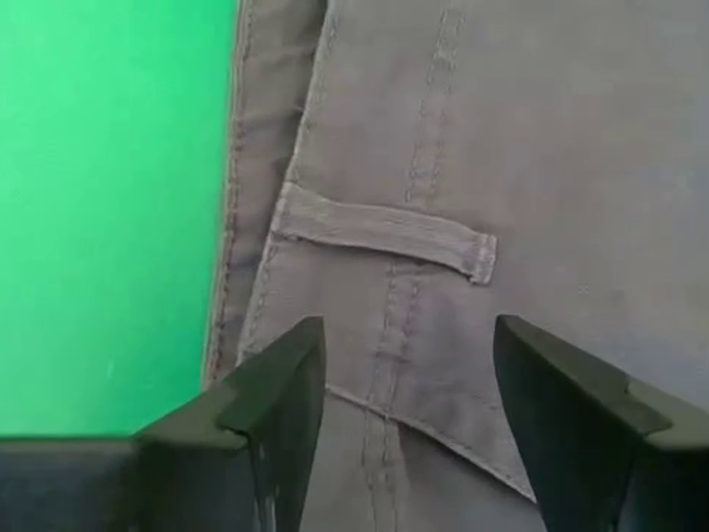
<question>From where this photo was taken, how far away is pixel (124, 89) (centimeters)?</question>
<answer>Approx. 14.7 centimeters</answer>
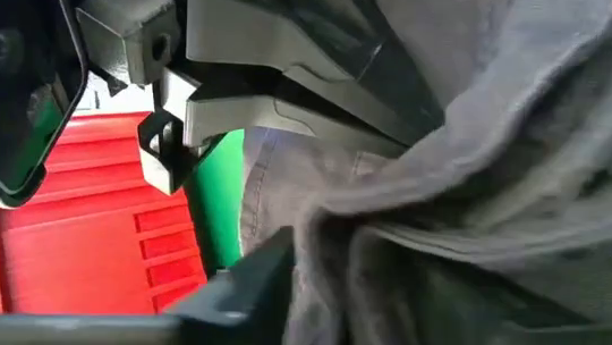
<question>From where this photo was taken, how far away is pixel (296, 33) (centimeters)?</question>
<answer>Approx. 9.0 centimeters</answer>
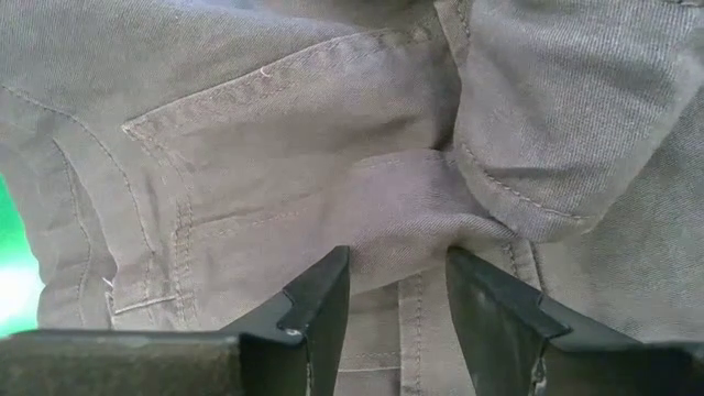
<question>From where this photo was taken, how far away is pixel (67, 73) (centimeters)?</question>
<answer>Approx. 13.9 centimeters</answer>
